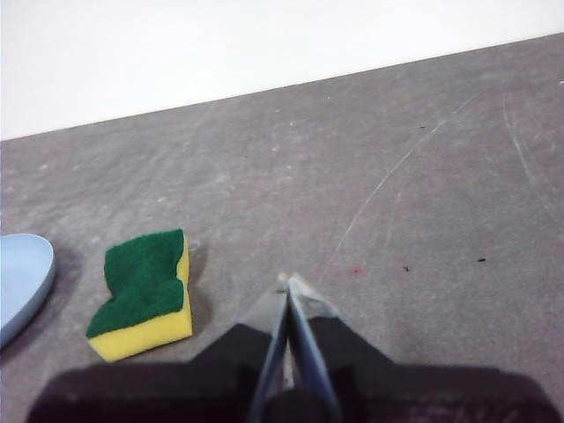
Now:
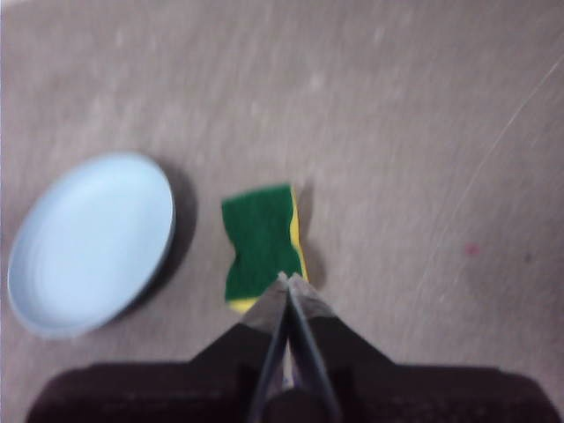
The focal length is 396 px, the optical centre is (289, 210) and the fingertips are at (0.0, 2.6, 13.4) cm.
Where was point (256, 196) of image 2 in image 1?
[146, 237]
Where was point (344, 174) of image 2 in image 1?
[239, 233]
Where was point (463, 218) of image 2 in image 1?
[346, 249]
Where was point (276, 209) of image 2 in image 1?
[165, 247]
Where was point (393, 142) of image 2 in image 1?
[285, 207]
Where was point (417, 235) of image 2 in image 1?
[305, 268]
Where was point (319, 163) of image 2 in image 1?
[216, 228]
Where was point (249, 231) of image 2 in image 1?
[131, 268]
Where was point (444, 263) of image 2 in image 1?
[332, 285]
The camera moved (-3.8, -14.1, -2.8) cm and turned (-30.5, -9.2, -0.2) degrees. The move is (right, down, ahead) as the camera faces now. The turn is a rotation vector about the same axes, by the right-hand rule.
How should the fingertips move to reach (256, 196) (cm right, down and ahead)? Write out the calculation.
Match in image 1: (146, 237)
Lens distortion: small
With the camera's turn undone = (146, 237) rotated by (30.5, 9.2, 0.2) degrees = (204, 15)
Disparity in y = 15 - 196 = -181 px
Pixels from centre = 15 - 210 = -195 px
Depth = (focal length · move down - pixels from centre · move ahead) / disparity = (396 · (-14.1) - (-195) · (-2.8)) / (-181) = (-5583.6 - 546) / (-181) = -6129.6 / (-181) = 33.9 cm
Right of the camera ≈ -2.7 cm
Down from the camera ≈ -1.1 cm
From the fingertips = (right, down, depth) - fingertips = (-2.7, -1.1, 33.9) - (0.0, 2.6, 13.4) = (-2.7, -3.7, 20.5) cm
Between the fingers? no
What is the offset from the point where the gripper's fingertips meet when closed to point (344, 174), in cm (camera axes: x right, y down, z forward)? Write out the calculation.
Match in image 1: (239, 233)
Lens distortion: small
With the camera's turn undone = (239, 233) rotated by (30.5, 9.2, 0.2) degrees = (303, 7)
Disparity in y = 7 - 174 = -167 px
Pixels from centre = 7 - 210 = -203 px
Depth = (focal length · move down - pixels from centre · move ahead) / disparity = (396 · (-14.1) - (-203) · (-2.8)) / (-167) = (-5583.6 - 568.4) / (-167) = -6152 / (-167) = 36.8 cm
Right of the camera = (x - centre x) · depth / focal length = (344 - 289) · 36.8 / 396 = 5.1 cm
Down from the camera = (y - centre y) · depth / focal length = (174 - 210) · 36.8 / 396 = -3.3 cm
From the fingertips = (right, down, depth) - fingertips = (5.1, -3.3, 36.8) - (0.0, 2.6, 13.4) = (5.1, -5.9, 23.4) cm
Between the fingers? no
